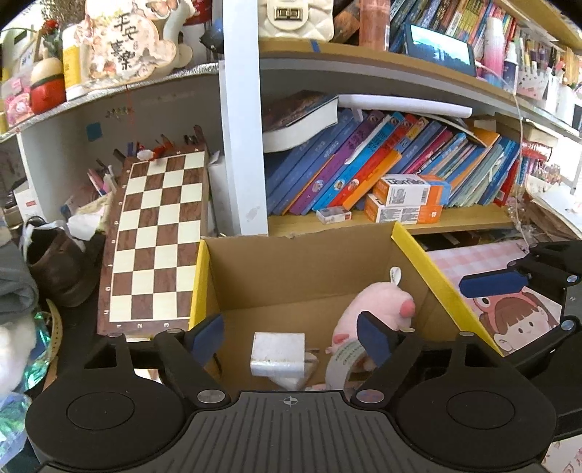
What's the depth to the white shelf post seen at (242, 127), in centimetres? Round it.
30 cm
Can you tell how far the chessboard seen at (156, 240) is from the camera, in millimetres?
316 mm
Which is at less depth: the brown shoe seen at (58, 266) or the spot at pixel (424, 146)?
the brown shoe seen at (58, 266)
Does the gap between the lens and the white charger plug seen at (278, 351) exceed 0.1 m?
yes
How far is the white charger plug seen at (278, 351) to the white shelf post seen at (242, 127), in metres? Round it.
0.25 m
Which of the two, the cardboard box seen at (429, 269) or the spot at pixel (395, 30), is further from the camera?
the spot at pixel (395, 30)
